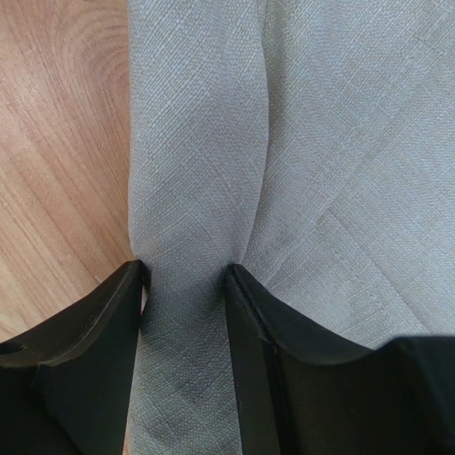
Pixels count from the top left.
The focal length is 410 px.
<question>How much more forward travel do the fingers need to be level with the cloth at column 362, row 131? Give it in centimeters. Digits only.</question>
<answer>4.2</answer>
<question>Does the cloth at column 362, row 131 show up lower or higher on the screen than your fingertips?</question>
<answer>higher</answer>
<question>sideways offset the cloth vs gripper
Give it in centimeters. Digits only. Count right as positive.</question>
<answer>6.7</answer>
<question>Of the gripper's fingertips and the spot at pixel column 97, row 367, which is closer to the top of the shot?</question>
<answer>the gripper's fingertips</answer>
